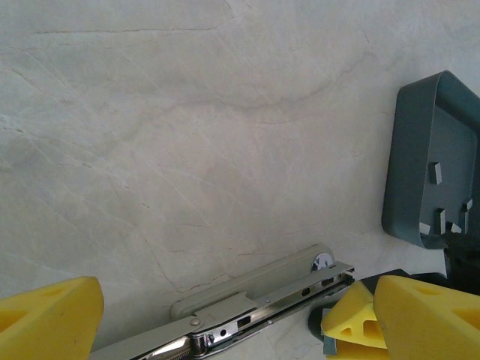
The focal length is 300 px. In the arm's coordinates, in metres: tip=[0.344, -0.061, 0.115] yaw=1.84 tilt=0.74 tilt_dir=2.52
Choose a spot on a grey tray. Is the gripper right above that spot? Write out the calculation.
Grey tray: at (409, 149)
Where the gripper would land: (140, 239)
Gap right in the picture ≈ 0.268 m
Gap up in the picture ≈ 0.063 m
Picture right, in the arm's axes = (cos(yaw), sin(yaw)) = (cos(1.84), sin(1.84)) = (-0.266, 0.964)
Picture up, in the arm's axes = (-sin(yaw), cos(yaw)) = (-0.964, -0.266)
Move = gap right · picture right + gap up · picture up = 0.268 · (-0.266, 0.964) + 0.063 · (-0.964, -0.266) = (-0.132, 0.242) m
New position = tip + move = (0.344, -0.061) + (-0.132, 0.242) = (0.212, 0.181) m
Length of the move = √((-0.132)² + 0.242²) = 0.276 m
Lined up (within 0.02 m)? 0.276 ≥ 0.02, so no
